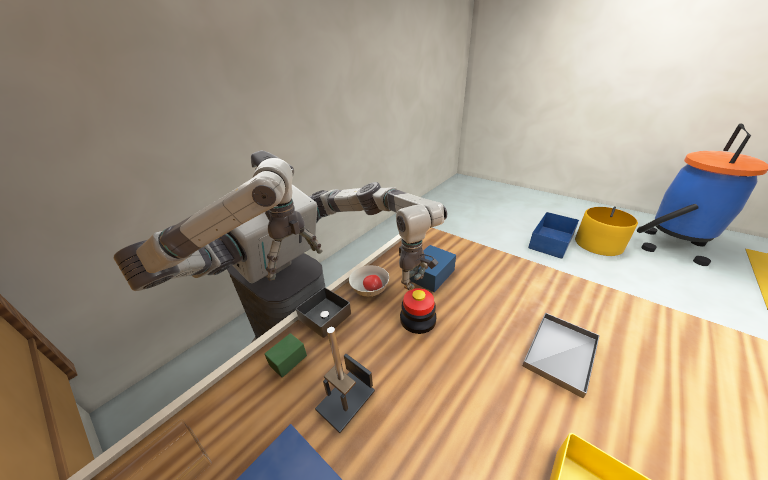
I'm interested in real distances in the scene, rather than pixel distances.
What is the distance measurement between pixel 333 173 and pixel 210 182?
100.0 cm

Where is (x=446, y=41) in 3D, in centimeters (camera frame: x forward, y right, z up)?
(319.6, 69.0, 219.1)

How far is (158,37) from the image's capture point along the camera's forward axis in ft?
4.506

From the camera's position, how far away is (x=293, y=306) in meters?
1.291

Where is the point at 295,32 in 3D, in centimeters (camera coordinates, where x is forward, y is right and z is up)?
(187.0, -57.2, 134.1)

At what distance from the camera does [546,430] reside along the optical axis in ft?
2.214

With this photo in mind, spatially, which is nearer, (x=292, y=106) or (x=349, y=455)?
(x=349, y=455)

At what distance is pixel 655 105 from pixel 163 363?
4.703 metres

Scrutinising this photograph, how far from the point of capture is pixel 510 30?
3.281 m

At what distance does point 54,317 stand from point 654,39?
4792 millimetres

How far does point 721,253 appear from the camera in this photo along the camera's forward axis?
260.5cm

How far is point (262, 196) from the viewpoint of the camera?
0.572 m

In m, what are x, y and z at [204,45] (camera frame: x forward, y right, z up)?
(1.521, -0.943, 1.022)

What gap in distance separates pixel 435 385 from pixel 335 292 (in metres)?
0.490

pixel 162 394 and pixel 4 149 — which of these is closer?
pixel 4 149

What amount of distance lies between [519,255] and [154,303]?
281.9 centimetres

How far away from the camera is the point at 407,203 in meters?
0.881

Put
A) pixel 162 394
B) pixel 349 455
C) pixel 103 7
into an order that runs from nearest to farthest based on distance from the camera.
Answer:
1. pixel 349 455
2. pixel 103 7
3. pixel 162 394

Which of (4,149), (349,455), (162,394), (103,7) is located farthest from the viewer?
(162,394)

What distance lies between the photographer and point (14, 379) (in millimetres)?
920

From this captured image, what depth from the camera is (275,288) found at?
128.3 cm

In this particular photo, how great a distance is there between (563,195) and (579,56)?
153.3 cm

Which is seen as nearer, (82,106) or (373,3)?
(82,106)
